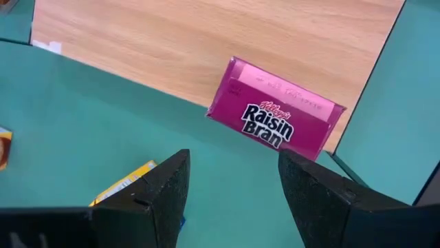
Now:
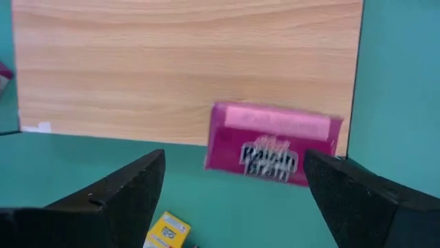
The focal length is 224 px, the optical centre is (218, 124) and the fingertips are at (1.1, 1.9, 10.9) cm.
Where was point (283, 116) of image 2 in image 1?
[293, 88]
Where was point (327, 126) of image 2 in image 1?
[330, 109]
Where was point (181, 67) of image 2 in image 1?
[204, 23]
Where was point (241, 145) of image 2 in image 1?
[247, 103]
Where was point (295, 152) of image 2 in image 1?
[291, 125]
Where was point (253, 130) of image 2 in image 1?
[264, 92]
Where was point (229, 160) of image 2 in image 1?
[232, 114]
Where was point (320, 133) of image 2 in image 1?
[321, 113]
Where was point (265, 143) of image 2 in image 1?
[269, 108]
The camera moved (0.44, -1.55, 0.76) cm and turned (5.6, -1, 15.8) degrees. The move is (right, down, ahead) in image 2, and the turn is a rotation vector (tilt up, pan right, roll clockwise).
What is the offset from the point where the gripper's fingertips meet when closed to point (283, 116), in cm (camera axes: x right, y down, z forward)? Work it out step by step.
Match in image 1: (293, 88)
Lens distortion: small
Corrected for the turn = (293, 88) rotated by (-5.6, 1, -15.8) degrees = (287, 90)
Shift in y = 90 − 116 = -26 px
Pixels from centre = 90 − 124 = -34 px
Depth = (focal length × move down − pixels from centre × move ahead) / shift = (224 × (-1.55) − (-34) × 0.76) / (-26) = (-347.2 − (-25.84)) / (-26) = -321.36 / (-26) = 12.4 cm
Right of the camera = (x − centre x) × depth / focal length = (283 − 218) × 12.4 / 224 = 3.6 cm
Down from the camera = (y − centre y) × depth / focal length = (116 − 124) × 12.4 / 224 = -0.4 cm
From the fingertips = (right, down, depth) − fingertips = (3.6, -0.4, 12.4) − (1.1, 1.9, 10.9) = (2.5, -2.3, 1.5) cm
Would the fingertips close on that exact spot? no
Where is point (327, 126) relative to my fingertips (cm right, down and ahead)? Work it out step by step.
Match in image 1: (330, 109)
Lens distortion: small
Corrected for the turn = (330, 109) rotated by (-5.6, 1, -15.8) degrees = (329, 100)
Shift in y = 100 − 126 = -26 px
Pixels from centre = 100 − 124 = -24 px
Depth = (focal length × move down − pixels from centre × move ahead) / shift = (224 × (-1.55) − (-24) × 0.76) / (-26) = (-347.2 − (-18.24)) / (-26) = -328.96 / (-26) = 12.7 cm
Right of the camera = (x − centre x) × depth / focal length = (327 − 218) × 12.7 / 224 = 6.2 cm
Down from the camera = (y − centre y) × depth / focal length = (126 − 124) × 12.7 / 224 = 0.1 cm
From the fingertips = (right, down, depth) − fingertips = (6.2, 0.1, 12.7) − (1.1, 1.9, 10.9) = (5.1, -1.8, 1.8) cm
Would the fingertips close on that exact spot? no
